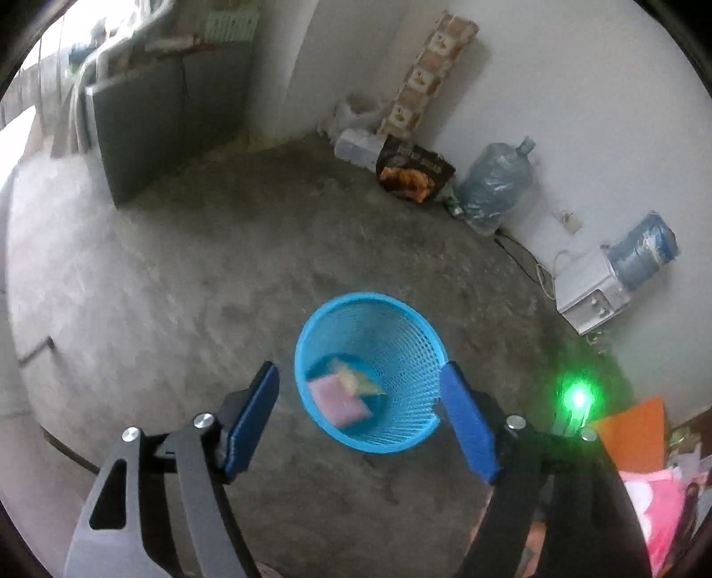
(1) How much distance separates the camera from the dark snack bag located at (x=414, y=171)? In mm, please.
Solution: roughly 897 millimeters
(2) How much distance separates the camera from the dark cabinet located at (x=168, y=111)? In mm, please.
Solution: roughly 502 millimeters
(3) How much distance separates the camera from the surface at (x=204, y=354)? In mm, please.
Solution: roughly 486 millimeters
(4) How much distance separates the camera from the surface at (x=352, y=493)? In mm, please.
Solution: roughly 449 millimeters
